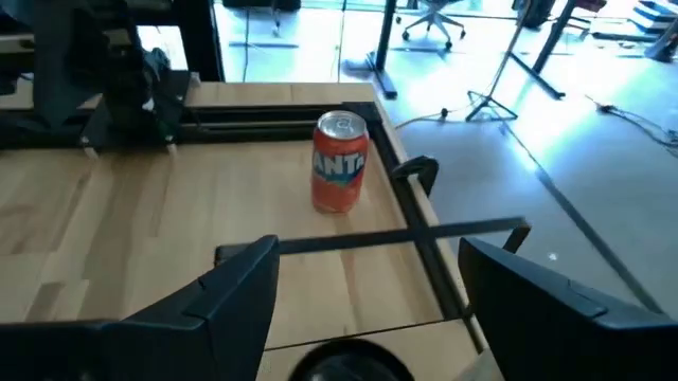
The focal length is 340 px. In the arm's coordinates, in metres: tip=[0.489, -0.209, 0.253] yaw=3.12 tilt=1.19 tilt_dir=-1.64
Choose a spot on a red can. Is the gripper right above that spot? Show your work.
Red can: at (340, 133)
Spot straight below the gripper: (353, 334)
Error right in the picture ~ 0.000 m
Error up in the picture ~ 0.254 m
Picture right, in the arm's axes = (cos(yaw), sin(yaw)) = (cos(3.12), sin(3.12)) = (-1.000, 0.022)
Picture up, in the arm's axes = (-sin(yaw), cos(yaw)) = (-0.022, -1.000)
Move = error right * picture right + error up * picture up = 0.000 * (-1.000, 0.022) + 0.254 * (-0.022, -1.000) = (-0.006, -0.254) m
New position = tip + move = (0.489, -0.209) + (-0.006, -0.254) = (0.483, -0.463) m
Length of the move = sqrt((-0.006)**2 + (-0.254)**2) = 0.254 m
Lined up (within 0.02 m)? 0.254 >= 0.02, so no
